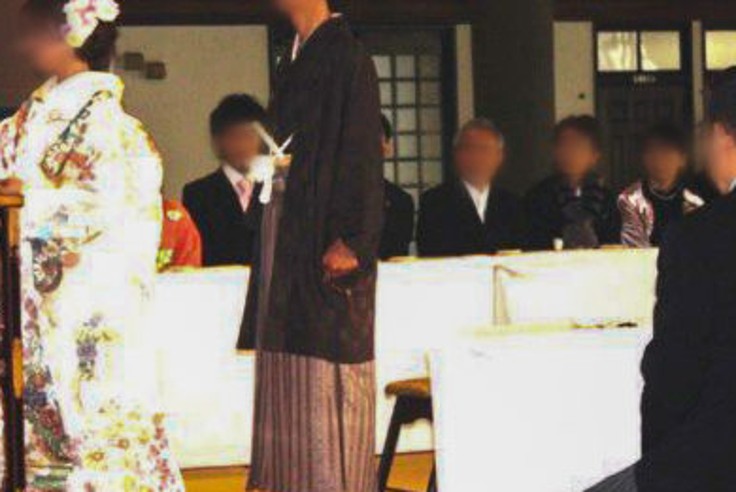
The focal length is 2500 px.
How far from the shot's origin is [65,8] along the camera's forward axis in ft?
17.8

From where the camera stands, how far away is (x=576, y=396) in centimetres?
425

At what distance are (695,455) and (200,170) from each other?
33.6 feet

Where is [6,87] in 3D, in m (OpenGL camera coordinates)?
(-1.12, 0.49, -7.71)

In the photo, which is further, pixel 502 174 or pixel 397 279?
pixel 502 174

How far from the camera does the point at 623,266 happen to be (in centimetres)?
744

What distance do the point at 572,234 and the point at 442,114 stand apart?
5587 mm

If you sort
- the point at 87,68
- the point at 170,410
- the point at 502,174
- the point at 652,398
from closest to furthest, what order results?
the point at 652,398
the point at 87,68
the point at 170,410
the point at 502,174

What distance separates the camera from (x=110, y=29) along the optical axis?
5.51 meters

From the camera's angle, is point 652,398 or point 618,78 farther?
point 618,78

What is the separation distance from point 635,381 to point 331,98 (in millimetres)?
1862

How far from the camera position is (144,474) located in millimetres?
5479

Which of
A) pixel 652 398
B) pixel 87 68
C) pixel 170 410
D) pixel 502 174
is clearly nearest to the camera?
pixel 652 398

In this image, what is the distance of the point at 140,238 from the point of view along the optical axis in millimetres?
5506

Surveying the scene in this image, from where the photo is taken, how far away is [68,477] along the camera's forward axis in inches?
217

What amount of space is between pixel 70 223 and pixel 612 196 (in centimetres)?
399

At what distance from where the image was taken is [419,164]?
14.4 m

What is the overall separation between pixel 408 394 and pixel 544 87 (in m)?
7.26

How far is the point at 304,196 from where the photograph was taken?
19.5 ft

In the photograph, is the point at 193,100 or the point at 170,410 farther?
the point at 193,100

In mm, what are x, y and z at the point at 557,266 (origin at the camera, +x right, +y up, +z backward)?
(570, -62, -7530)

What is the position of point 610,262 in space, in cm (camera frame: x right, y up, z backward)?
(72, -5, -744)

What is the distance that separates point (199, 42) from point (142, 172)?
8417 mm
